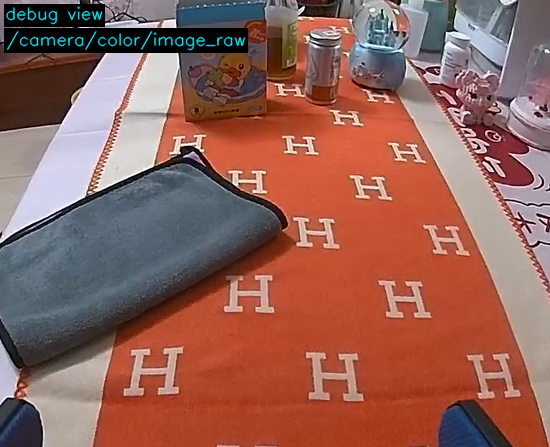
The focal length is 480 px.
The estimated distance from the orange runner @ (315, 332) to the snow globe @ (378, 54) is 52.7 cm.
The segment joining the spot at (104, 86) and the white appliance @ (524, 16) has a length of 73.9 cm.
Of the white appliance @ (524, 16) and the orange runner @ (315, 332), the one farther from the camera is the white appliance.
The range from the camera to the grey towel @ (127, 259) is 45.3 cm.
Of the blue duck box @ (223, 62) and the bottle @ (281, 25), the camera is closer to the blue duck box.
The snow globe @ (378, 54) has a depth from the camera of 75.1 cm.
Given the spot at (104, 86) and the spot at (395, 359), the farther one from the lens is the spot at (104, 86).
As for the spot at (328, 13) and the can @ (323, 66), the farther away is the spot at (328, 13).
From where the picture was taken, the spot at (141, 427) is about 33.3 cm away.
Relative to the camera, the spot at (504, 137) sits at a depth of 71.1 cm.
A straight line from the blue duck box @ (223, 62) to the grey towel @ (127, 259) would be 32.4 cm long.
